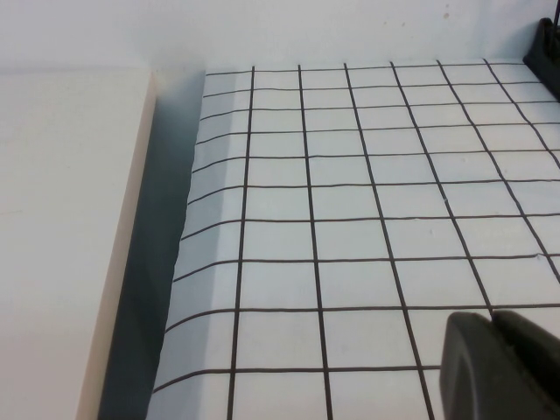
1. What depth would a depth sensor at the camera report for point (483, 99) in cm? Just the number.
60.2
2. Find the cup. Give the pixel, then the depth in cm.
not in view
3. How far is the cream board from where the picture was taken in cm? Just the number.
41.8
4. In terms of depth, which comes first from the camera: point (523, 58) or point (465, 345)?
point (465, 345)
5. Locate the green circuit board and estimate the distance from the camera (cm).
not visible
